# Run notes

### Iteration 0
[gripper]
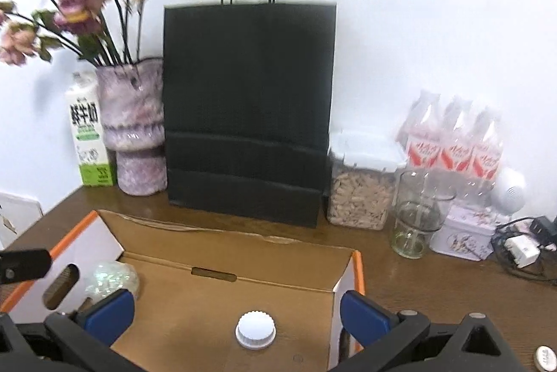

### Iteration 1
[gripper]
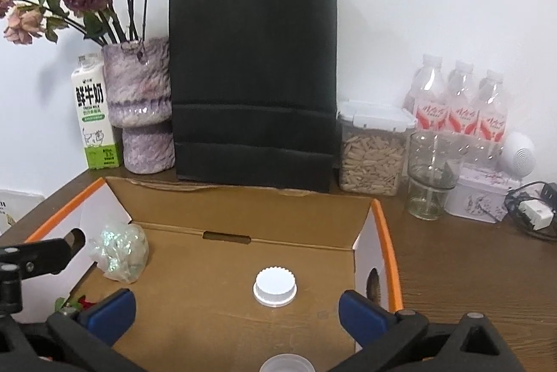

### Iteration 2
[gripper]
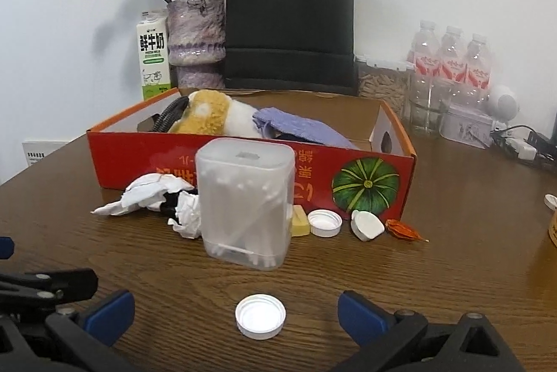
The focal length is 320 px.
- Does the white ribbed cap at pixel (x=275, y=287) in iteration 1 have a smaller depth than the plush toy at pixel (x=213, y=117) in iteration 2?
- Yes.
